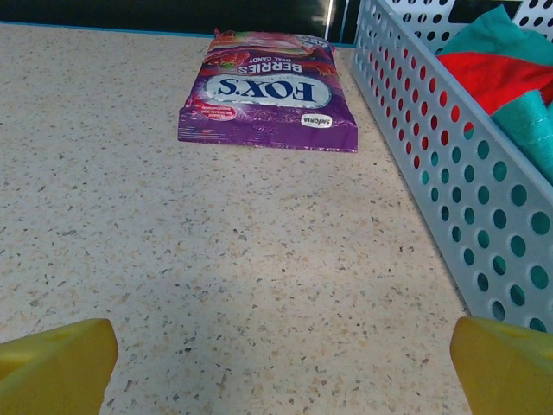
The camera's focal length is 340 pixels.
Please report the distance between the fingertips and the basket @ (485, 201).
~122 millimetres
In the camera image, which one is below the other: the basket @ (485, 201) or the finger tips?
the finger tips
